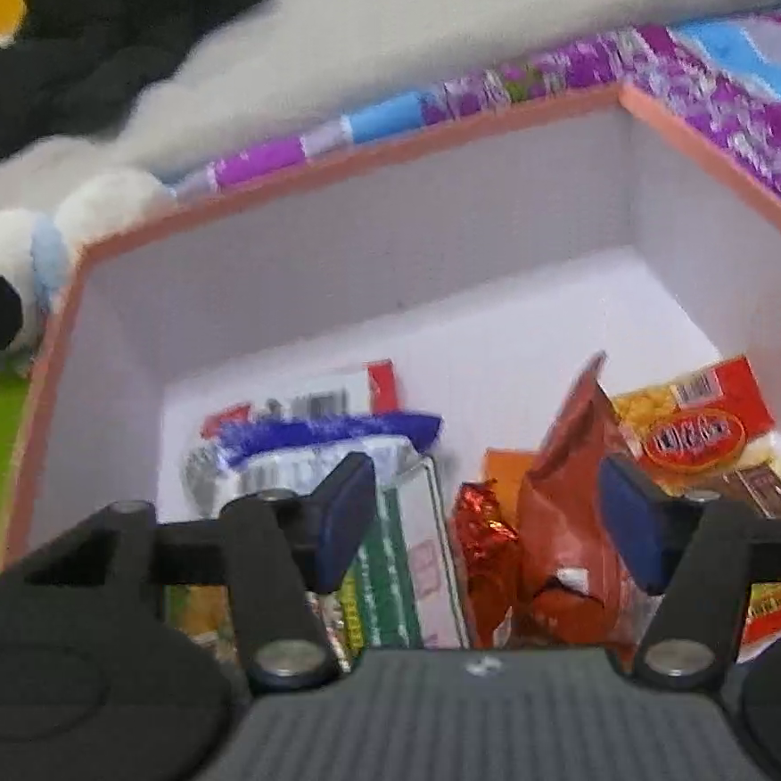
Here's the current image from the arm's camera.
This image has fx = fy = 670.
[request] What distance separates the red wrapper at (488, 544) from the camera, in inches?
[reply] 9.1 in
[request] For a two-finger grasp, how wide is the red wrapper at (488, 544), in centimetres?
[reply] 2.0 cm
